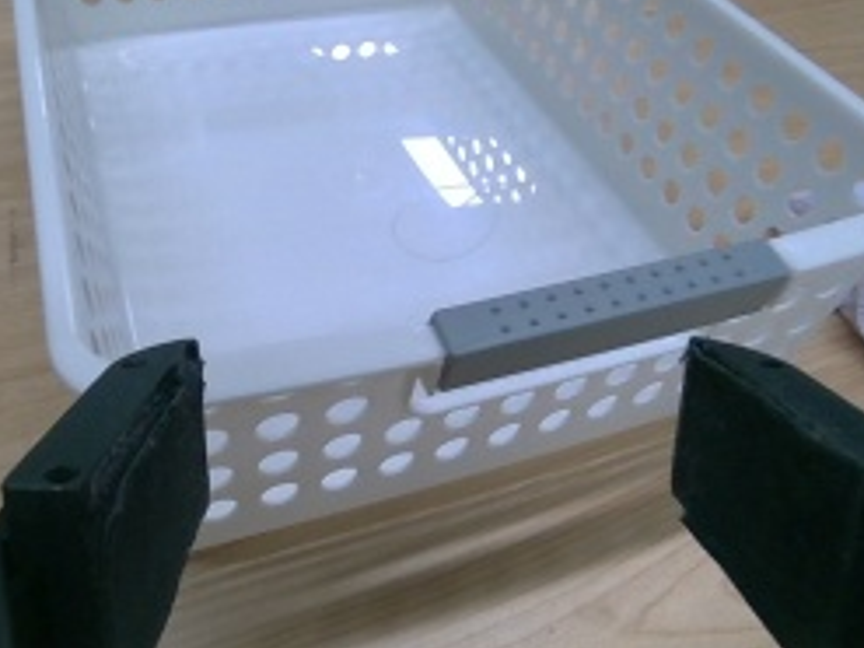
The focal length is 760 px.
**Question:** Is the grey handle a place that the white perforated basket at (x=438, y=162) reaches by moving closer to the camera or farther from the camera?
**Answer:** Closer

**Question:** Is the measured width of the grey handle above 3 centimeters?
**Answer:** No

**Question:** Picture-wise, is the grey handle up or down from the white perforated basket at (x=438, y=162)?
**Answer:** Down

